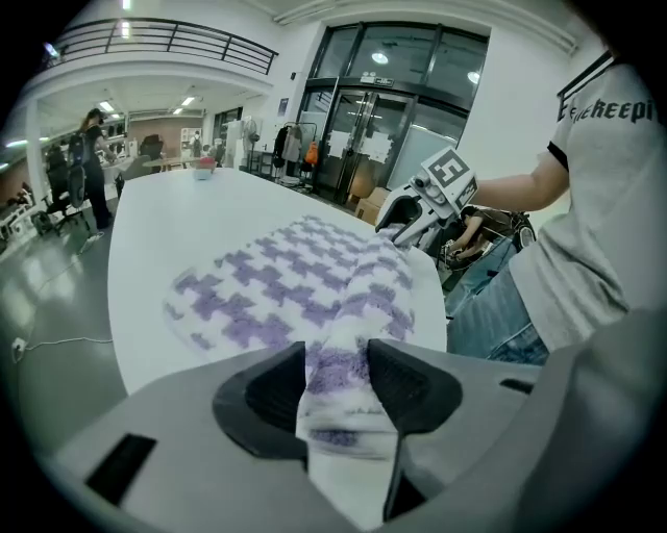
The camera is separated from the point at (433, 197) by 0.232 meters.
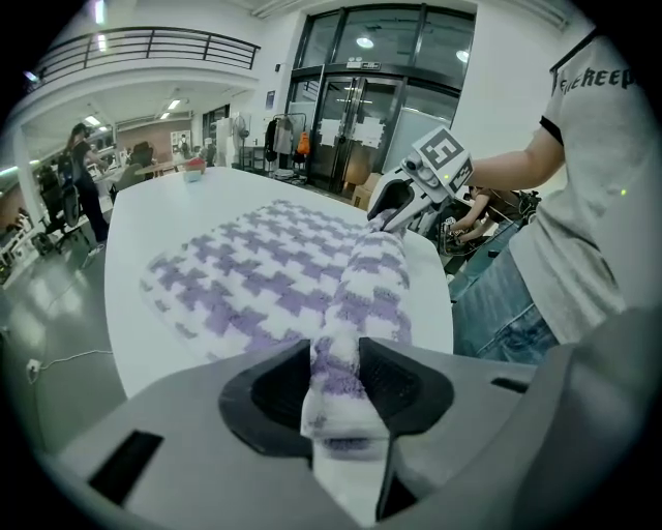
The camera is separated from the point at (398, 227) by 0.261 meters.
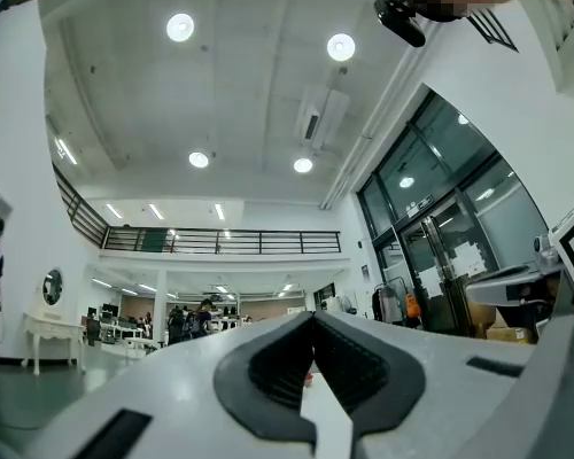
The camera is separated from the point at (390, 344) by 0.058 meters.
